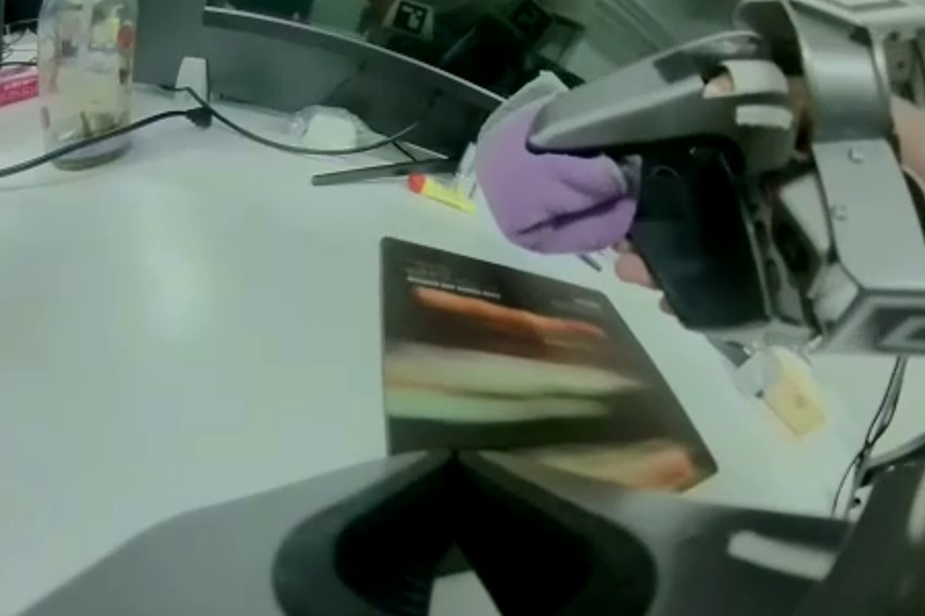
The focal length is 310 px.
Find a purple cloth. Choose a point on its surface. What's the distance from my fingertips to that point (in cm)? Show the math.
Where the fingertips would meet: at (470, 440), depth ≈ 11.0 cm
Purple cloth: at (551, 200), depth ≈ 12.8 cm
Ahead = object depth - fingertip depth = 12.8 - 11.0 = 1.8 cm
Right of the fingertips ≈ 3.6 cm
Down from the fingertips ≈ -9.6 cm
Straight-line distance = √(ahead² + right² + down²) = √(1.8² + 3.6² + (-9.6)²) = 10.4 cm
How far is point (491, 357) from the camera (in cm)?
17.5
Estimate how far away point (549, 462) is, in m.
0.135
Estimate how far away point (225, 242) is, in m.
0.161
